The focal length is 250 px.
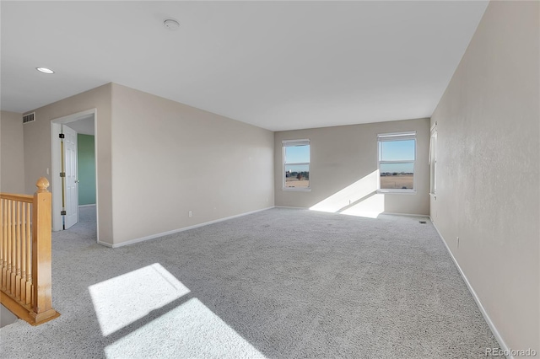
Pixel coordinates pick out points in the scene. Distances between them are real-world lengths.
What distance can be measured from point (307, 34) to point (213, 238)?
10.8ft

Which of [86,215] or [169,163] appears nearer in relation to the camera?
[169,163]

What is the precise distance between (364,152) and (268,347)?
598 cm

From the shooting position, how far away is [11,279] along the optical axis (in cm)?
230

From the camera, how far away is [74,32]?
237cm

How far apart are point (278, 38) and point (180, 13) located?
0.91m

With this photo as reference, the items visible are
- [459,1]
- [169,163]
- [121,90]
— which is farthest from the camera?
[169,163]

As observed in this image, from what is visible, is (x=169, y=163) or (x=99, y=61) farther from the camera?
(x=169, y=163)

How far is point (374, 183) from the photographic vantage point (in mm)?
6672

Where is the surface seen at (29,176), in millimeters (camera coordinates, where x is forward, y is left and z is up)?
(5188, 4915, 60)

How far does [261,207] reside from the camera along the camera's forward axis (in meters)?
7.35

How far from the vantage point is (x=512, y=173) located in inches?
59.0

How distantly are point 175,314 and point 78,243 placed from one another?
300cm

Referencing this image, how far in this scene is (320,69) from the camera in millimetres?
3248

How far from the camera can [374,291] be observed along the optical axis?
2.34 metres

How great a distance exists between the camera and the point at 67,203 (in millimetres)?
5031

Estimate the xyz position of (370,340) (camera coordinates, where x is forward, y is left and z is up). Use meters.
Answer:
(1.66, -0.66, -1.05)

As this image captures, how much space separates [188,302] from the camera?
2150 millimetres

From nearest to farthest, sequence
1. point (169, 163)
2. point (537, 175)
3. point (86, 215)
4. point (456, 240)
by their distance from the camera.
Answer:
point (537, 175), point (456, 240), point (169, 163), point (86, 215)

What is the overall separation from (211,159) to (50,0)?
373cm

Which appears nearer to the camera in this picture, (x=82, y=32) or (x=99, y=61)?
(x=82, y=32)

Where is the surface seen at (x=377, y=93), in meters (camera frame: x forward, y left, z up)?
(4.23, -1.80, 1.43)

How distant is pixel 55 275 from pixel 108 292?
94 centimetres
